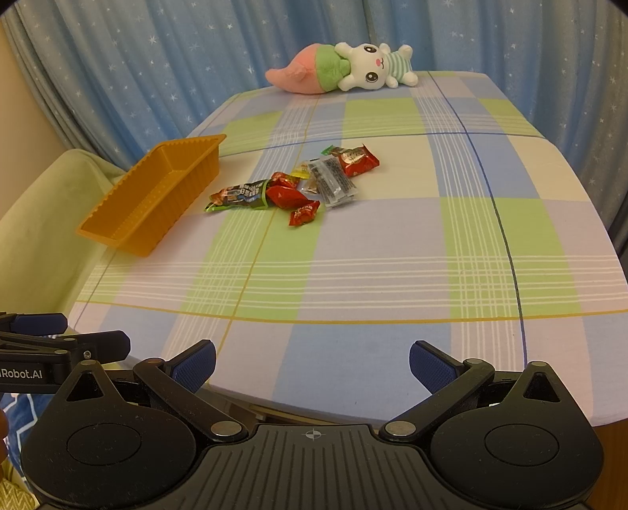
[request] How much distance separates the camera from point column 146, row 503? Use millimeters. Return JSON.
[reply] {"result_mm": 30}
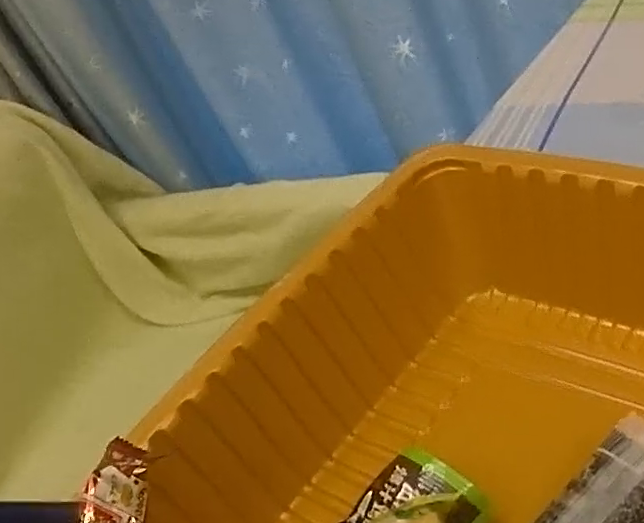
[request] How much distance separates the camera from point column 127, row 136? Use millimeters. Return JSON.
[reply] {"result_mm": 1179}
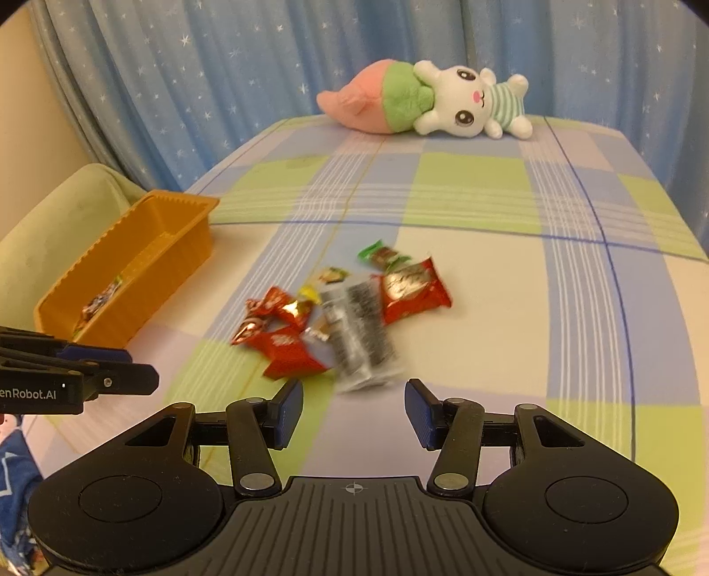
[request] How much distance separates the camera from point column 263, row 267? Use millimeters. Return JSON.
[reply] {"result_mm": 342}
